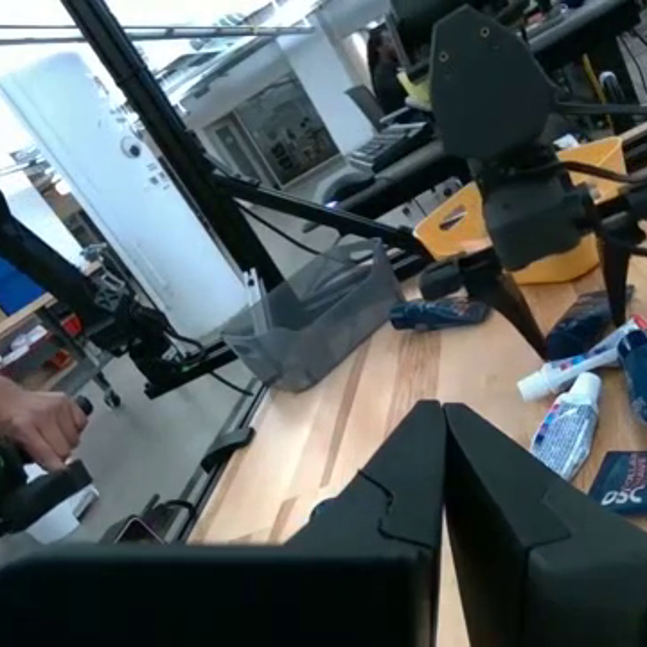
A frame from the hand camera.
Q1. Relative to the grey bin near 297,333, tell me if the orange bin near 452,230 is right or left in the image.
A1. right

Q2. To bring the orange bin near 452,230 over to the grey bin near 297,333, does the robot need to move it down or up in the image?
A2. down

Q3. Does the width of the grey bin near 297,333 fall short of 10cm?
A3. nope

